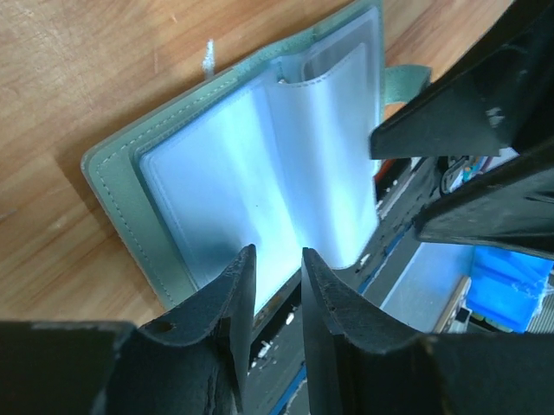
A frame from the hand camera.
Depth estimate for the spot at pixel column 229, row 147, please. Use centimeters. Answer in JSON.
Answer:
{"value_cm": 13.2}
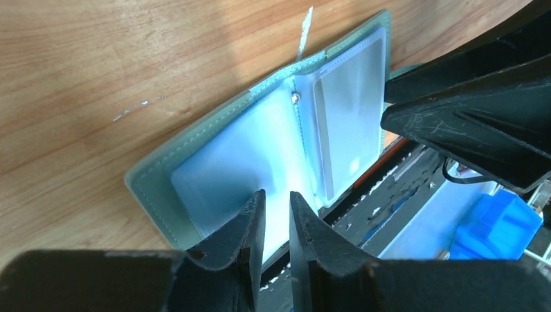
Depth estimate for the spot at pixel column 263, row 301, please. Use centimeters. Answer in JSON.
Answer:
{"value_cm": 21.0}
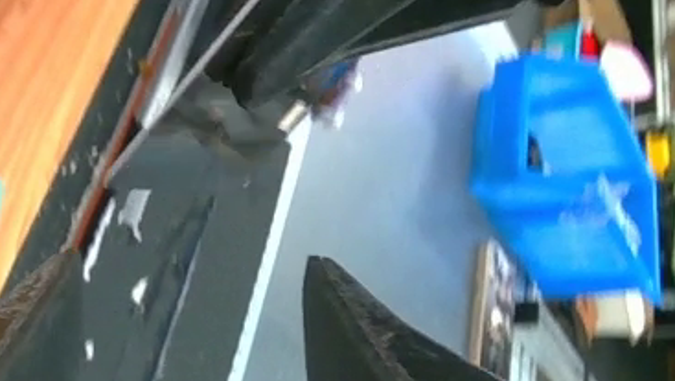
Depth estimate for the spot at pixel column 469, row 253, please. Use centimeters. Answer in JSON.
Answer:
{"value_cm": 76.6}
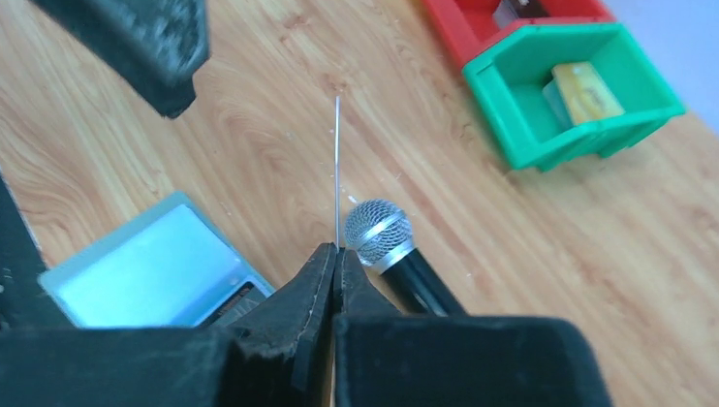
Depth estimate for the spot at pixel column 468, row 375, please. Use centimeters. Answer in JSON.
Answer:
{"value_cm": 3.1}
